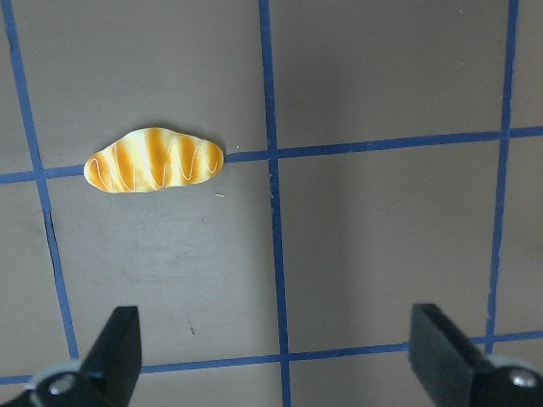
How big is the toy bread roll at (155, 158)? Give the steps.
True span ≈ 13.5 cm
Opposite edges: (84, 169), (222, 149)
Span in the image = √((222 - 84)² + (169 - 149)²) = 139 px
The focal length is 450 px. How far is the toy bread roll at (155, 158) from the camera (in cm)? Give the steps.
Distance = focal length × true span / span in the image = 450 × 13.5 / 139 = 43.7 cm
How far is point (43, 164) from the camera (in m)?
0.456
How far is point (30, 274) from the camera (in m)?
0.488
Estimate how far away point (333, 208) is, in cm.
47.8
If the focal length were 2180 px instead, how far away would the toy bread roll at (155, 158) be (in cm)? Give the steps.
Distance = focal length × true span / span in the image = 2180 × 13.5 / 139 = 211.7 cm
